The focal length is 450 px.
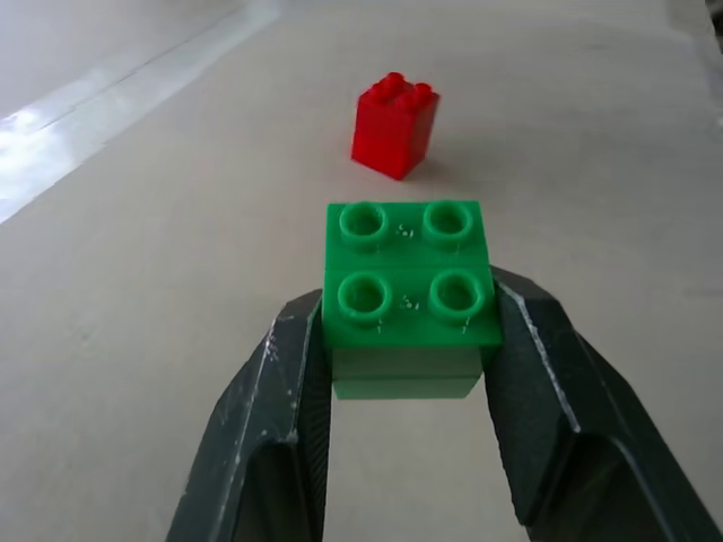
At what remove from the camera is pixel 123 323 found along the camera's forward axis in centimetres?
16.4

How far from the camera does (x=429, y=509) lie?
117mm

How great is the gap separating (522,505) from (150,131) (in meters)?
0.252

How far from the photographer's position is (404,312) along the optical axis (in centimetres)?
8.4

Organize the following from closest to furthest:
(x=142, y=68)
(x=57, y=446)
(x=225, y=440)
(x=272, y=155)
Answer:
1. (x=225, y=440)
2. (x=57, y=446)
3. (x=272, y=155)
4. (x=142, y=68)

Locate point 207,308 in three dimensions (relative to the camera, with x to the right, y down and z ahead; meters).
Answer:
(-0.059, 0.014, 0.171)

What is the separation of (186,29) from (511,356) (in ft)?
1.135

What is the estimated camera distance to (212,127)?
0.249m

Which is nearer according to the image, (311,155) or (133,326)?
(133,326)

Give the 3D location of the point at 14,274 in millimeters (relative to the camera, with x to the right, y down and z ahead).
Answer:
(-138, 1, 175)

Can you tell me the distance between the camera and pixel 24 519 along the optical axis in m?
0.120

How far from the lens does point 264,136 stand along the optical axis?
0.808ft

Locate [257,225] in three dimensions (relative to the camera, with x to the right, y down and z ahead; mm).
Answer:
(-47, -22, 202)

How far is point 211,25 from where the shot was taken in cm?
32.7

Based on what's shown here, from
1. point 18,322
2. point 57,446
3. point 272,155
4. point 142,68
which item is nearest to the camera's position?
point 57,446

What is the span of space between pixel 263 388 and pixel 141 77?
282 mm

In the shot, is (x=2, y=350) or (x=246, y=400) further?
(x=2, y=350)

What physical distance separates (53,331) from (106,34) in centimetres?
24.9

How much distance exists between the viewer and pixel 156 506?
125 mm

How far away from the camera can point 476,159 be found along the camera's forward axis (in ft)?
0.809

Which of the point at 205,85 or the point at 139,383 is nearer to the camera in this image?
the point at 139,383

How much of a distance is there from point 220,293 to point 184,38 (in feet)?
0.761

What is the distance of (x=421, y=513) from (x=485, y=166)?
0.183 meters
